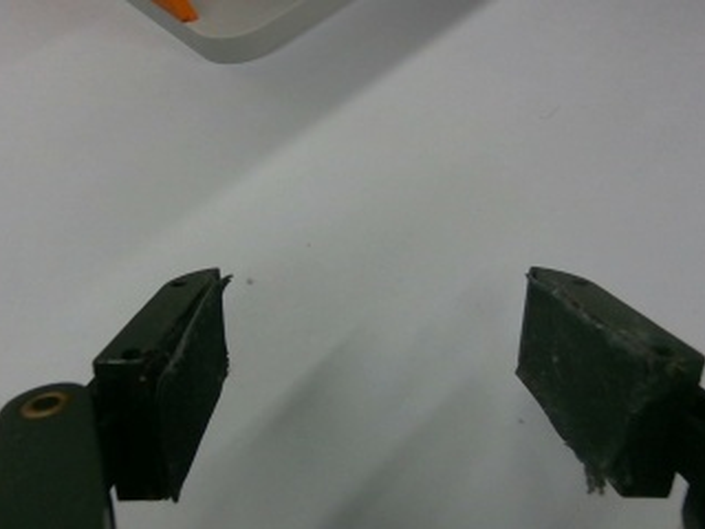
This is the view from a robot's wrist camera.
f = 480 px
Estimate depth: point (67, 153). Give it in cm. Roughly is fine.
19 cm.
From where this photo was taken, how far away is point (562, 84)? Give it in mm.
175 mm.
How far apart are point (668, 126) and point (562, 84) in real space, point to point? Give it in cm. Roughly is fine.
4 cm.
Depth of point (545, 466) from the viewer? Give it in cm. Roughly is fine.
11 cm.
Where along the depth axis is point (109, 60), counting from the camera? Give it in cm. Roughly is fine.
22 cm.
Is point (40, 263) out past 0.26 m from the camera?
No.
